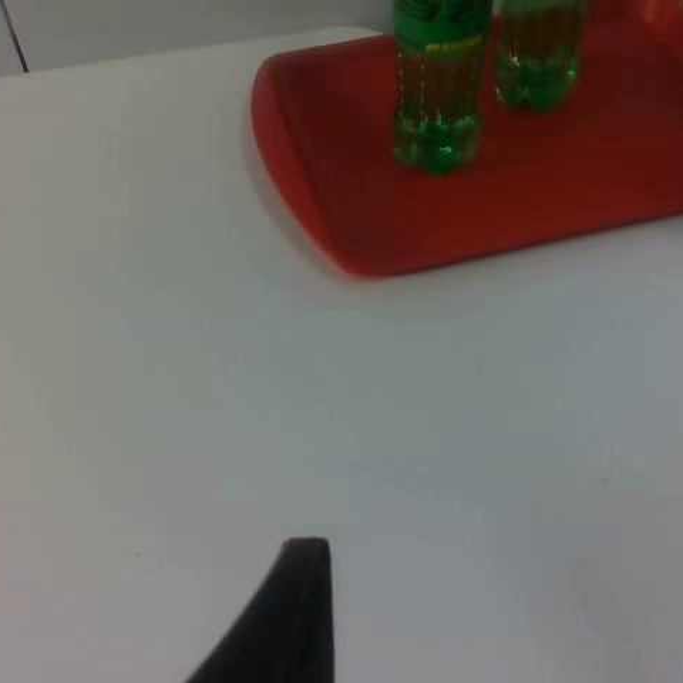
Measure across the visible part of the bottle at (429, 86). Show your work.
Physical size ≈ 5.2 cm
Opposite edges: (399, 86), (478, 86)
Apparent size = 478 - 399 = 79 px
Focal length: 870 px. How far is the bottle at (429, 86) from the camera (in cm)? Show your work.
Depth = focal length × physical size / apparent size = 870 × 5.2 / 79 = 57.3 cm
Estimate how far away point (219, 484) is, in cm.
45.9
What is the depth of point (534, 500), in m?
0.451
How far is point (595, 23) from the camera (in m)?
0.739
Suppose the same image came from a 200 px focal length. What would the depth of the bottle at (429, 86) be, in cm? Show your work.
Depth = focal length × physical size / apparent size = 200 × 5.2 / 79 = 13.2 cm
